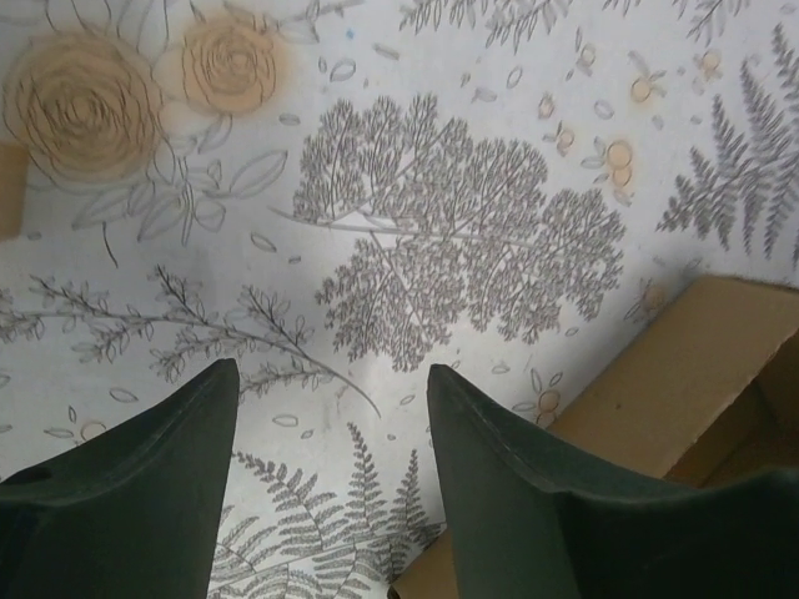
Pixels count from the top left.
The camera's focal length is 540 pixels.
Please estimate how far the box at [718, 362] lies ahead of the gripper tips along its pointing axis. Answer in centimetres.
Approx. 2.2 cm
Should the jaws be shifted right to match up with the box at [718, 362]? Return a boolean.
True
